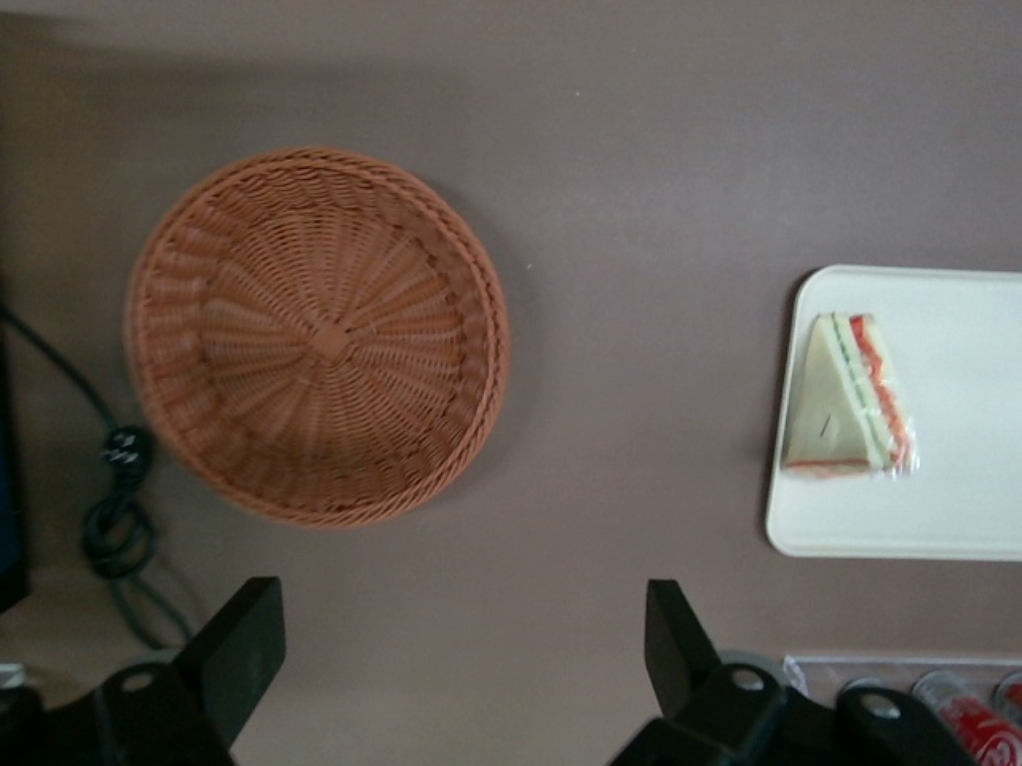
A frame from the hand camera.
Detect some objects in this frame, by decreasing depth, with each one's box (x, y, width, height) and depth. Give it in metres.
- white rectangular tray: [766, 267, 256, 293]; 0.545 m
- red soda can: [912, 670, 110, 96]; 0.537 m
- brown wicker basket: [126, 148, 382, 379]; 0.512 m
- wrapped sandwich: [784, 313, 134, 163]; 0.507 m

